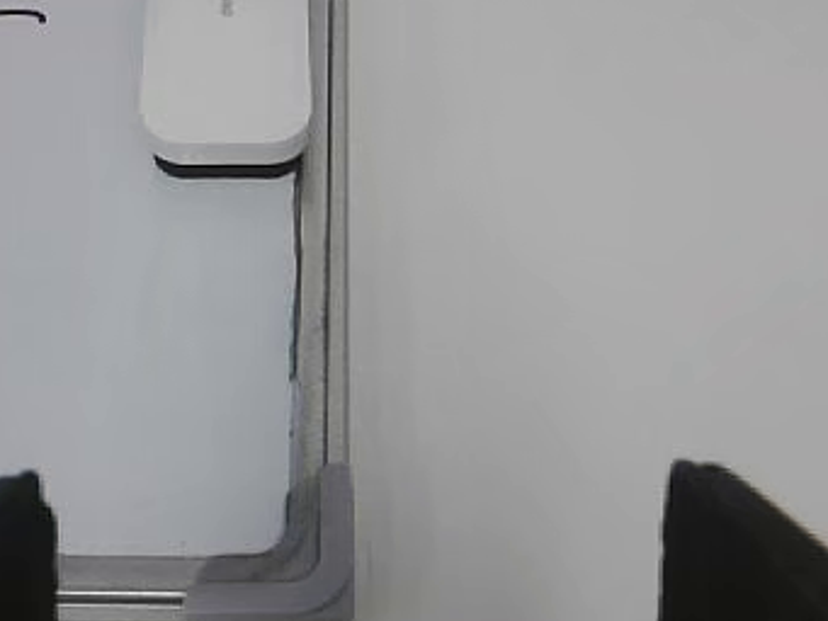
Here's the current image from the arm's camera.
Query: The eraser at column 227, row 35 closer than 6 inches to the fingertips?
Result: No
